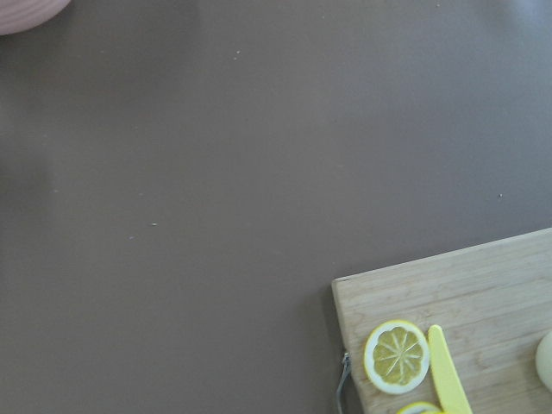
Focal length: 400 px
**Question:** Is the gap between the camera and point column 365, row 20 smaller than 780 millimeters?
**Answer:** Yep

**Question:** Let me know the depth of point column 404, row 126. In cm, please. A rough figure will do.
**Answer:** About 40 centimeters

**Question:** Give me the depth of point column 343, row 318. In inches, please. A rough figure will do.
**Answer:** About 14 inches

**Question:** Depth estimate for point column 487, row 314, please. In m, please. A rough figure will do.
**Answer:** About 0.36 meters

